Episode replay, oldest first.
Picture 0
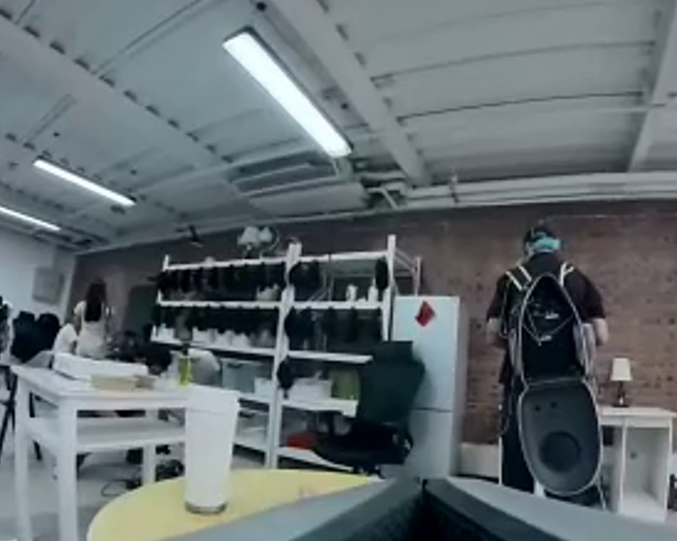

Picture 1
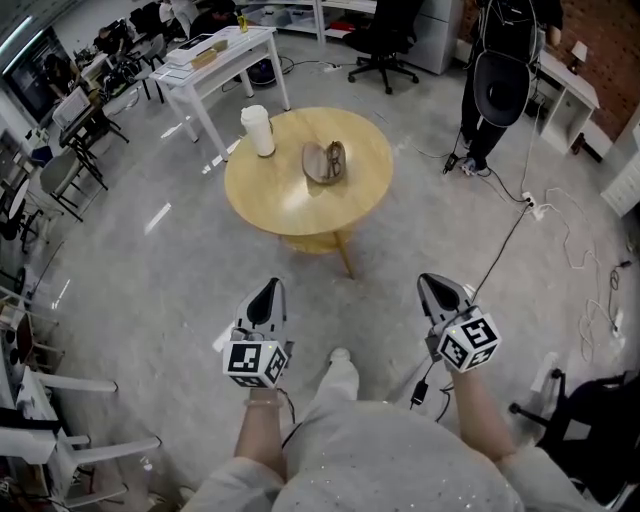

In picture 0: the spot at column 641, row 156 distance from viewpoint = 2.32 m
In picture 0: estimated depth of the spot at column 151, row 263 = 5.06 m
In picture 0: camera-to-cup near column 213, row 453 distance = 0.53 m
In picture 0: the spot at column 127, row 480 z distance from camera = 2.17 m
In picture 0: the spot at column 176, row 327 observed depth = 3.83 m
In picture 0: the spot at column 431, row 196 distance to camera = 3.20 m
